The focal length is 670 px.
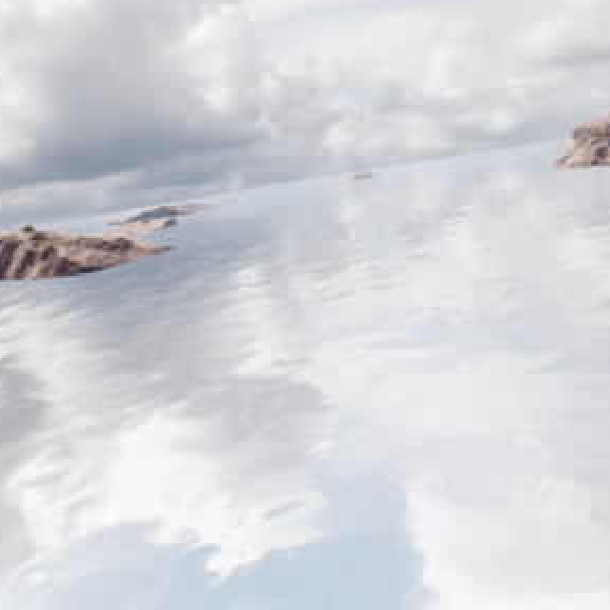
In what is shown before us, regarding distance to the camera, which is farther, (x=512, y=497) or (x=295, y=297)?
(x=295, y=297)

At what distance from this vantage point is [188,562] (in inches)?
1094

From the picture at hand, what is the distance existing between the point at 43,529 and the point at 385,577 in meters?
16.2

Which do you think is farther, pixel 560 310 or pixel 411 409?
pixel 560 310

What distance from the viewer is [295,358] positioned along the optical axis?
173ft

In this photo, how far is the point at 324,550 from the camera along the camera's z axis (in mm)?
27522

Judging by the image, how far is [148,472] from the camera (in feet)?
119

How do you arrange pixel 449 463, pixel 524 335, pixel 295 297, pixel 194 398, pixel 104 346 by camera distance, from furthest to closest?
pixel 295 297, pixel 104 346, pixel 524 335, pixel 194 398, pixel 449 463

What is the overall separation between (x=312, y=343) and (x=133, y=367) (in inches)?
599

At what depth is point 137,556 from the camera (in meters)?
28.7

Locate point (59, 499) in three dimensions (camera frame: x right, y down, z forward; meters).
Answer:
(-12.52, 9.66, 34.62)

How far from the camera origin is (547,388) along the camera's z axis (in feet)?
132

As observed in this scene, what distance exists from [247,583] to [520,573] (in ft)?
30.9

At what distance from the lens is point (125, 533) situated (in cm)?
3057

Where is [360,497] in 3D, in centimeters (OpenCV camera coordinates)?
(219, 809, 3100)

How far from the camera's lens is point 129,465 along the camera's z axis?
3748cm

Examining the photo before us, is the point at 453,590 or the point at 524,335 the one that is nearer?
the point at 453,590

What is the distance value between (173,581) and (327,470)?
9687mm

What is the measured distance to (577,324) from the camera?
5074cm

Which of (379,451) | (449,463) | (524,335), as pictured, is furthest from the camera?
(524,335)

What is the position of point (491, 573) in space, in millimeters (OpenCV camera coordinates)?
(6059, 8803, 25031)

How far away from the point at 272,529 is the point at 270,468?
564 cm

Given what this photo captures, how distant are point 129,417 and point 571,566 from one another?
28629 mm
